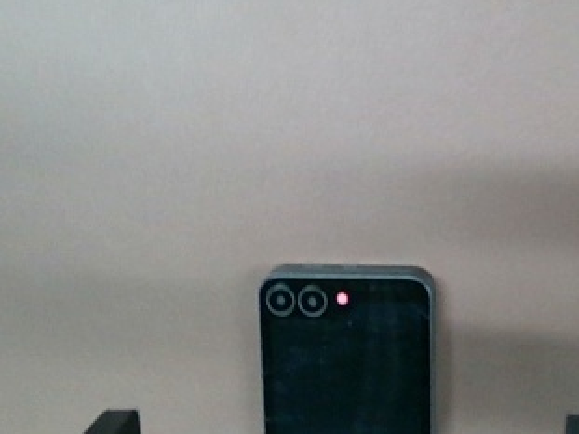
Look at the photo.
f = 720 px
From the lens, the surface at (x=71, y=177) is about 33 cm away.
The surface at (x=187, y=358) is at a depth of 33 cm.
Between the surface at (x=187, y=358) and the small black phone seen at (x=349, y=367), the distance is 8 cm.
Seen from the camera, the small black phone seen at (x=349, y=367) lies at a depth of 30 cm.
